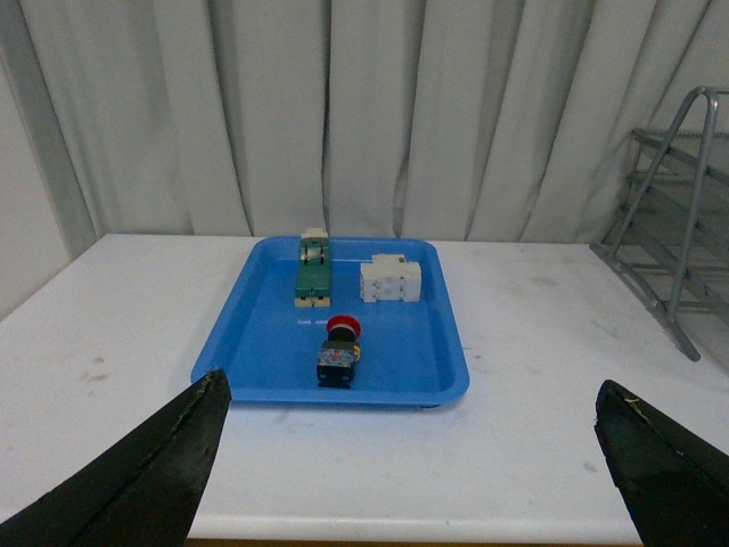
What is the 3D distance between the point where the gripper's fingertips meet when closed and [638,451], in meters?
0.047

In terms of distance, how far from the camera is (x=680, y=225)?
575 millimetres

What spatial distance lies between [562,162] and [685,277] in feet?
0.735

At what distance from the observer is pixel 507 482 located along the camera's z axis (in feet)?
1.228

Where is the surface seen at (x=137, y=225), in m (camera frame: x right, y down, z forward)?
(-0.363, -0.088, 0.725)

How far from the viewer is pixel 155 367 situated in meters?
0.485

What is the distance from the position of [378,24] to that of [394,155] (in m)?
0.170

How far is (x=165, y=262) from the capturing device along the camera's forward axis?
0.681m

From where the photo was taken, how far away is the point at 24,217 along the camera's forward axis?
1.966 feet

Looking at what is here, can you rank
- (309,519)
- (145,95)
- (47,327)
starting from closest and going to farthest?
(309,519) → (47,327) → (145,95)

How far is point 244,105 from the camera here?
24.19 inches

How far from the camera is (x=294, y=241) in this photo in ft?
2.238

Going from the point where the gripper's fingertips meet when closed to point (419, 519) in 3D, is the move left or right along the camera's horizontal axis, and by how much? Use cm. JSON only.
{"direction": "right", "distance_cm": 3.4}

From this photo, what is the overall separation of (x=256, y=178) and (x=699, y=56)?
0.615 metres

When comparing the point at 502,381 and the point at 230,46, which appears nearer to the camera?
the point at 502,381

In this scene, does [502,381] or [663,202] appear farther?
[663,202]

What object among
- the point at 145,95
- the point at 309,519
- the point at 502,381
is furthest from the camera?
the point at 145,95

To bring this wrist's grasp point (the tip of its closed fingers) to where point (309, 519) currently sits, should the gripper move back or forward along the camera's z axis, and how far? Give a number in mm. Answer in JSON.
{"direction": "forward", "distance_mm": 244}

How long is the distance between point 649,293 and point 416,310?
12.61 inches

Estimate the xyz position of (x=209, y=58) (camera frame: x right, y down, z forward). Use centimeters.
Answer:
(-19.9, -28.3, 57.8)

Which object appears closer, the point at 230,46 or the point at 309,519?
the point at 309,519

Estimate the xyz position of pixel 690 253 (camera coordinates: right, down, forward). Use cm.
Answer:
(39.5, -3.2, 54.5)

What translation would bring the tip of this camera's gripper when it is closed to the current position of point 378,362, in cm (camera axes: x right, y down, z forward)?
(0.7, 6.9, 39.7)

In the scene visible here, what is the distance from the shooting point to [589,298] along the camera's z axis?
0.614 m

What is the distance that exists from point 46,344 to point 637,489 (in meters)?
0.597

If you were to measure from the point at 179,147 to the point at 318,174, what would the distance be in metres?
0.200

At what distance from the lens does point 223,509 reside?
34.9 centimetres
